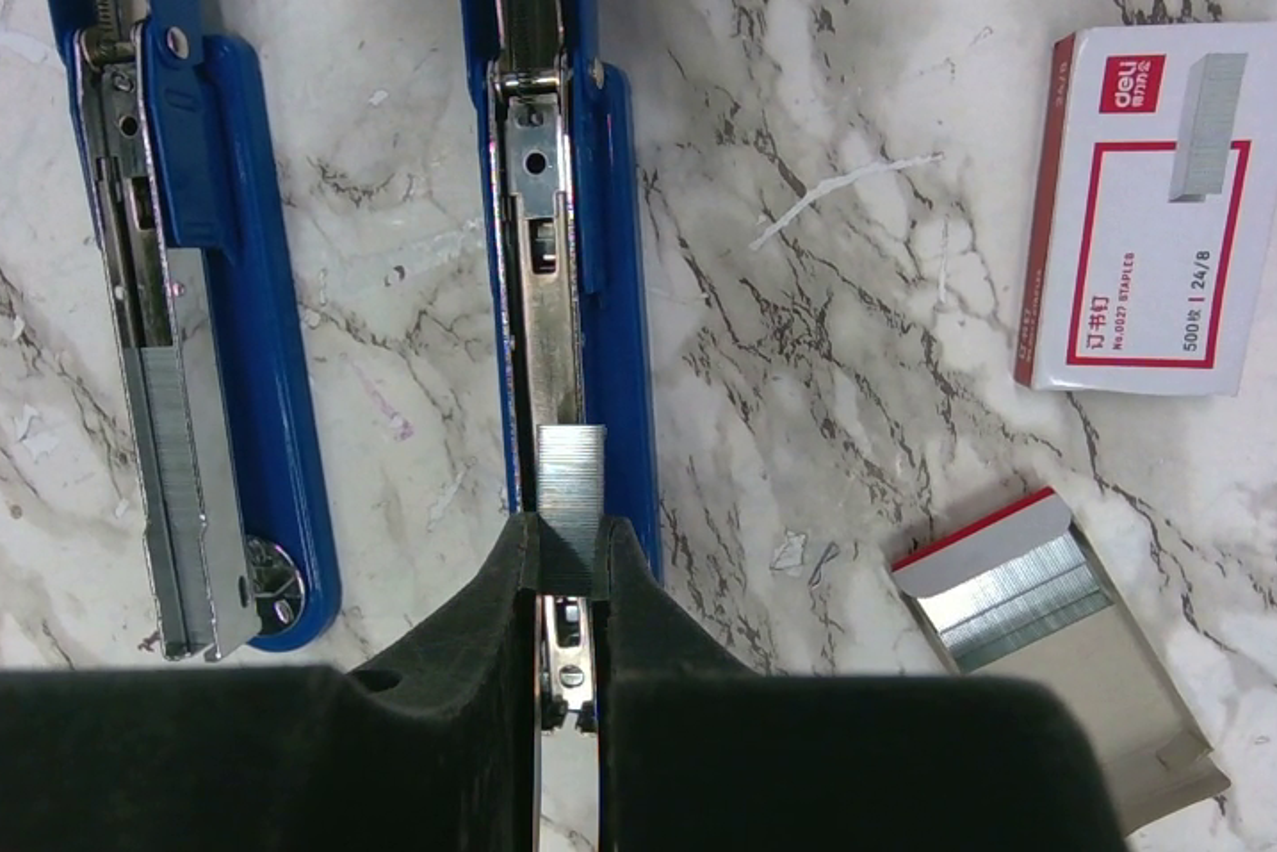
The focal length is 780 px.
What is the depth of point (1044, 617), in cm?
17.7
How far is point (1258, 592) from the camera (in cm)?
16.9
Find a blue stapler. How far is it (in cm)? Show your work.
Pixel: (166, 81)
Edge pixels: (116, 334), (295, 303)
Apparent span = sqrt((295 - 116)^2 + (334 - 303)^2) = 182 px
Actual span ≈ 3.9 cm
Distance = focal length * actual span / apparent span = 780 * 3.9 / 182 = 16.7 cm
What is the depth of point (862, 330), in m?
0.171
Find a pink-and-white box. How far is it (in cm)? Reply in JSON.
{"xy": [1172, 97], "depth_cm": 14.2}
